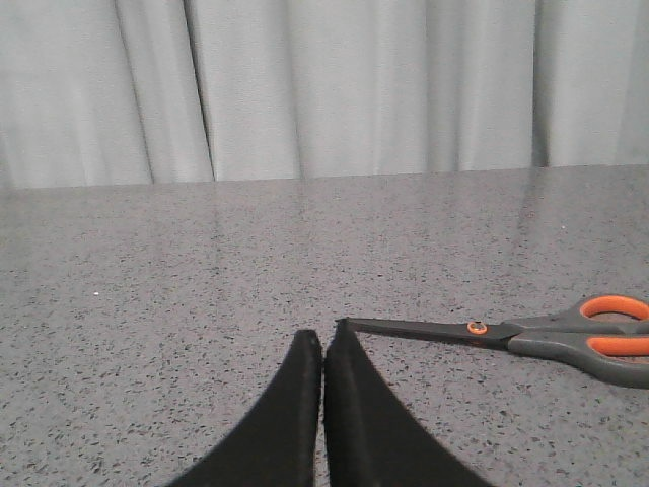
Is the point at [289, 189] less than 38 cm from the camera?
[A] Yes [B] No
B
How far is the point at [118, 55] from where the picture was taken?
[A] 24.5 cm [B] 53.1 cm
B
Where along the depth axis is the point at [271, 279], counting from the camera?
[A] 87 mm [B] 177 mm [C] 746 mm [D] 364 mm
D
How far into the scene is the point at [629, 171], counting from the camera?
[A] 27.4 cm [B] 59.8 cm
B
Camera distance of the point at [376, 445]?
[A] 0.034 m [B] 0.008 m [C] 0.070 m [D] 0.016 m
C
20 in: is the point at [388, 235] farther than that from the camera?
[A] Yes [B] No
B
